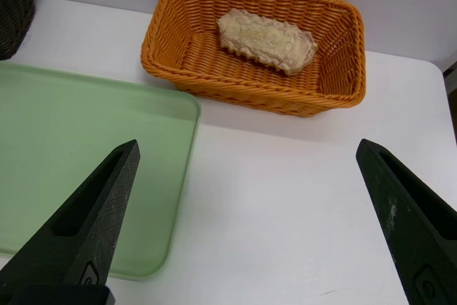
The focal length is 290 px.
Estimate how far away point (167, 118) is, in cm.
42.9
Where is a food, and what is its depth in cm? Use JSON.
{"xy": [272, 42], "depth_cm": 43.1}
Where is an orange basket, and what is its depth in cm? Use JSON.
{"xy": [185, 59], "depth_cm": 46.5}
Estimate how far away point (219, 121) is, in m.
0.435
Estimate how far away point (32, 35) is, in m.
0.483
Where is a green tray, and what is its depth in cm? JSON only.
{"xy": [52, 117], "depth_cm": 41.7}
